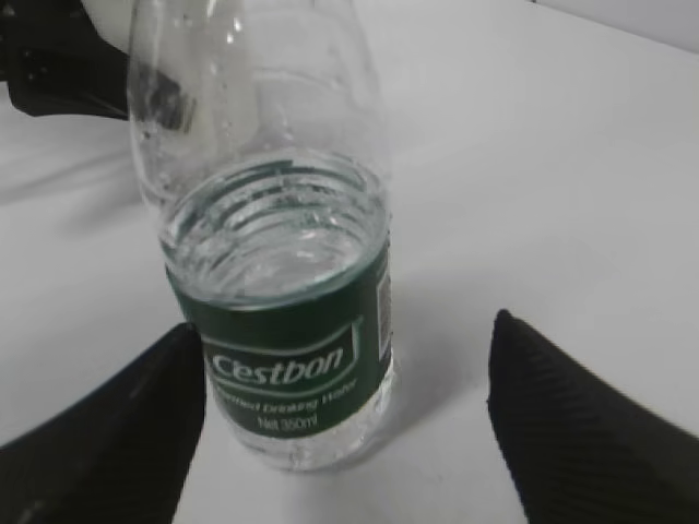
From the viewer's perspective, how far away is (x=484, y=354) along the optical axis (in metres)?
0.210

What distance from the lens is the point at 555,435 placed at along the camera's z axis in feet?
0.288

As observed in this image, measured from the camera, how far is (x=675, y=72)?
15.64 inches

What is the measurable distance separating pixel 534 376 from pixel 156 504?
70 millimetres

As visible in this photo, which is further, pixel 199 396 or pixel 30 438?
pixel 199 396

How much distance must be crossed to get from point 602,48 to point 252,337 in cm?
42.3

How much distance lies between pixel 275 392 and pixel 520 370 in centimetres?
7.4

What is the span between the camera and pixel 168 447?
0.100 meters

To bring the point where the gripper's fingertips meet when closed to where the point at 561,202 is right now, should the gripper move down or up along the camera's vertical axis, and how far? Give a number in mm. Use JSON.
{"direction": "up", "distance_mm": 46}

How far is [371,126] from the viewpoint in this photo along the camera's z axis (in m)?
0.353

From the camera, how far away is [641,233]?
0.261m

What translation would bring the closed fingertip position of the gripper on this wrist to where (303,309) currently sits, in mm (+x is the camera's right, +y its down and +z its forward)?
(-11, -9, 11)

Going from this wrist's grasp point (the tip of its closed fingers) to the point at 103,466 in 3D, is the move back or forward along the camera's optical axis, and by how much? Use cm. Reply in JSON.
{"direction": "back", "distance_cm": 4.6}

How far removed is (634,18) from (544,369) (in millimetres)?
463

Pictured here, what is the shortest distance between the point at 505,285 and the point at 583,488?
165mm

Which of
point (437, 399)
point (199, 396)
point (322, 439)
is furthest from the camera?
point (437, 399)

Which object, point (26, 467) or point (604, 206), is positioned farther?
point (604, 206)

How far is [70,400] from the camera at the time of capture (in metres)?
0.205

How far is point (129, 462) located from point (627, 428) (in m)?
0.074

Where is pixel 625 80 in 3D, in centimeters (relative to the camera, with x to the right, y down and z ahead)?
(19.9, -11.8, 39.2)

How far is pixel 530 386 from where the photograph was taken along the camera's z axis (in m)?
0.097

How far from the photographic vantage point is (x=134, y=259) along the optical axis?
0.879 feet

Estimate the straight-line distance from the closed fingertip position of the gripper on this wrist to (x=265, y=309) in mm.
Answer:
23

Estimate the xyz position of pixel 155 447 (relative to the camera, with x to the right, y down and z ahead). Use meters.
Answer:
(-0.034, 0.036, 0.094)

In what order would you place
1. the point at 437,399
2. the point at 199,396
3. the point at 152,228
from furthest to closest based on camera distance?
the point at 152,228, the point at 437,399, the point at 199,396

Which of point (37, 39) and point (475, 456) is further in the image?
point (37, 39)

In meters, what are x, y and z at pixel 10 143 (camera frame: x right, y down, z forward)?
(-0.234, -0.068, 0.371)
